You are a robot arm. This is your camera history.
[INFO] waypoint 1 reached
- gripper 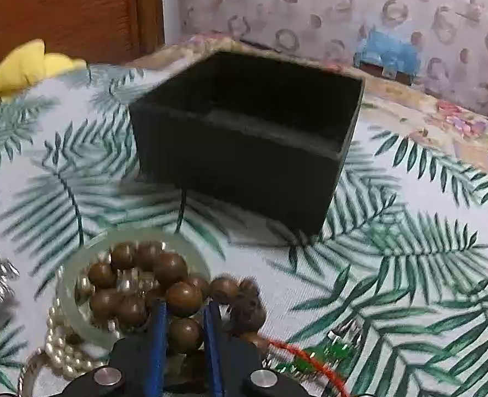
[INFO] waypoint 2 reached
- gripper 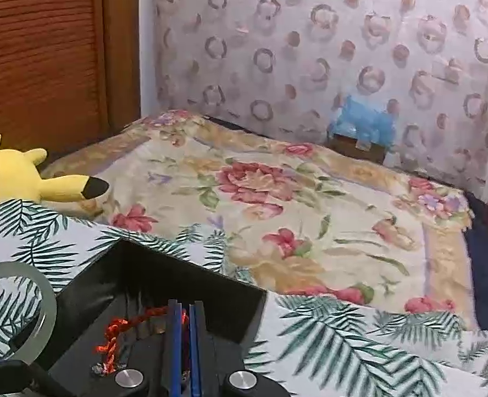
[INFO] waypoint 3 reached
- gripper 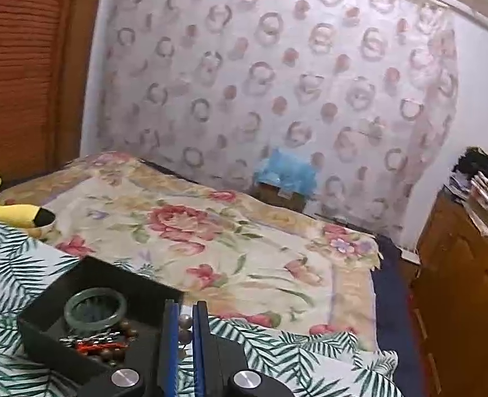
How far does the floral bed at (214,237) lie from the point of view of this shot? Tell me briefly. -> Depth: 116.1cm.
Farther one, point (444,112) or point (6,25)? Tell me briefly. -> Point (444,112) is further.
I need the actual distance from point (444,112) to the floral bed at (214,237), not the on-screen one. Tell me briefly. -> Roughly 164.1cm.
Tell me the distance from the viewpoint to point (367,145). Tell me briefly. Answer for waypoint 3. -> 196.6cm or so.
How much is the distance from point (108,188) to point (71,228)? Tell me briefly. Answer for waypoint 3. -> I'd say 36.1cm.
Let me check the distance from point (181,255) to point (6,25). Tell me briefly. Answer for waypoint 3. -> ~99.9cm
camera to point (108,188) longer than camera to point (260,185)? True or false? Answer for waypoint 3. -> False.
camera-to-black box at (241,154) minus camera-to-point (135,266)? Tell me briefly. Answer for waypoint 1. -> Around 3.8cm deeper.
